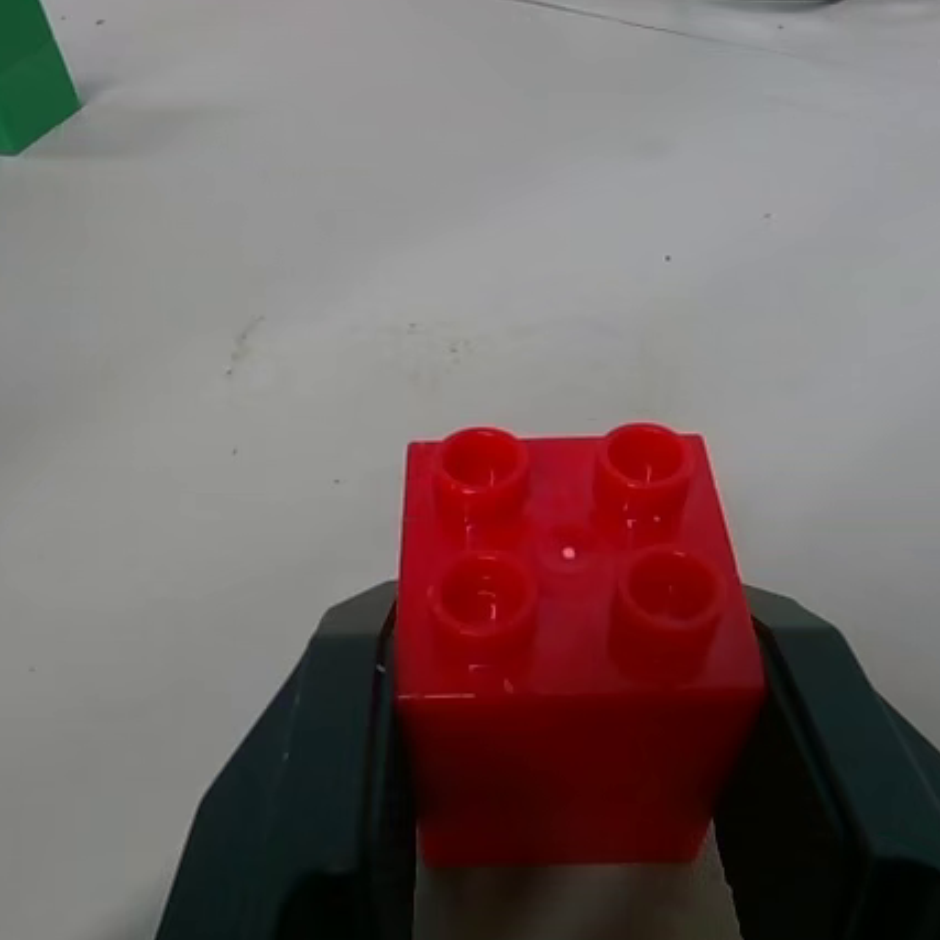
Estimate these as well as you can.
How long does the red cube @ column 577, row 659 measure from end to end, in centimetres? Just the number. 4.4
